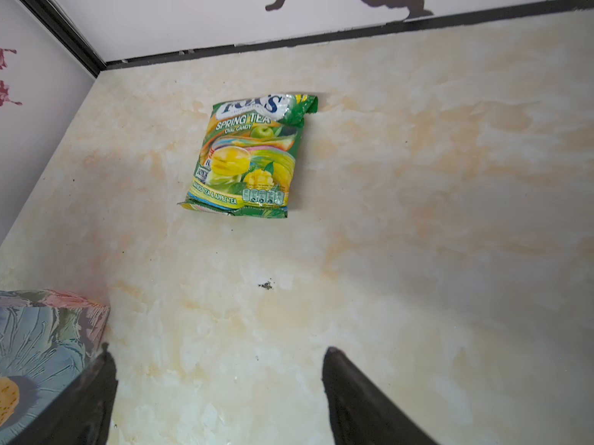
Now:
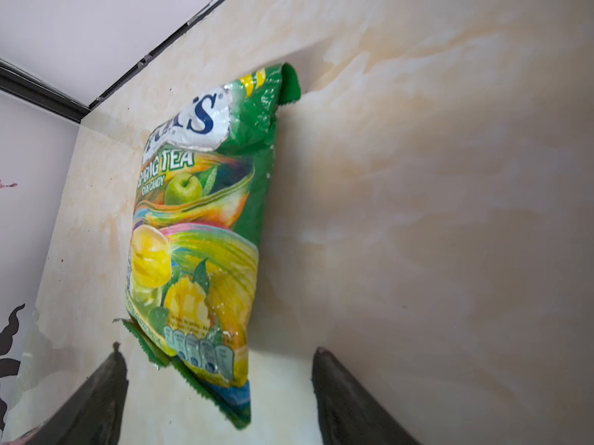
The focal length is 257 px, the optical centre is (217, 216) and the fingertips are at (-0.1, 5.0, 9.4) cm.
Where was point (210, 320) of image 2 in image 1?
[274, 183]
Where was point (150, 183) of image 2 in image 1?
[236, 127]
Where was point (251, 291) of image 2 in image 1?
[291, 175]
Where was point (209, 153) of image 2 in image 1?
[275, 121]
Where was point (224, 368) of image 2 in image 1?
[278, 200]
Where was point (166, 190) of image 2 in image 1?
[252, 131]
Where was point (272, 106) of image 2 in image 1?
[304, 111]
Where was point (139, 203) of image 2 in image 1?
[221, 137]
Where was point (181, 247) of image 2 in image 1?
[259, 156]
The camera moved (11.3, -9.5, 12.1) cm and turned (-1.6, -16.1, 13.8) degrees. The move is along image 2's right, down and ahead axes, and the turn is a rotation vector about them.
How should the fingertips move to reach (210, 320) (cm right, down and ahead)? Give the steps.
Same point in image 1: (274, 183)
Lens distortion: small
Without the rotation = (274, 183) rotated by (1.6, 16.1, -13.8) degrees = (345, 148)
Parallax in y = 148 - 320 = -172 px
Pixels from centre = 148 - 216 = -68 px
Depth = (focal length * move down - pixels from centre * move ahead) / parallax = (257 * (-9.5) - (-68) * 12.1) / (-172) = (-2441.5 - (-822.8)) / (-172) = -1618.7 / (-172) = 9.4 cm
Right of the camera ≈ -0.2 cm
Down from the camera ≈ 3.6 cm
Offset = (right, down, depth) - fingertips = (-0.2, 3.6, 9.4) - (-0.1, 5.0, 9.4) = (-0.1, -1.4, 0.0) cm
Between the fingers? maybe
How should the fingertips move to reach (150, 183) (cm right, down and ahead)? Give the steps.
Same point in image 1: (236, 127)
Lens distortion: small
Without the rotation = (236, 127) rotated by (1.6, 16.1, -13.8) degrees = (287, 103)
Parallax in x = 287 - 150 = 137 px
Pixels from centre = 287 - 217 = 70 px
Depth = (focal length * move right - pixels from centre * move ahead) / parallax = (257 * 11.3 - 70 * 12.1) / 137 = (2904.1 - 847) / 137 = 2057.1 / 137 = 15.0 cm
Right of the camera = (x - centre x) * depth / focal length = (150 - 217) * 15.0 / 257 = -3.9 cm
Down from the camera = (y - centre y) * depth / focal length = (183 - 216) * 15.0 / 257 = -1.9 cm
Offset = (right, down, depth) - fingertips = (-3.9, -1.9, 15.0) - (-0.1, 5.0, 9.4) = (-3.8, -6.9, 5.6) cm
Between the fingers? no
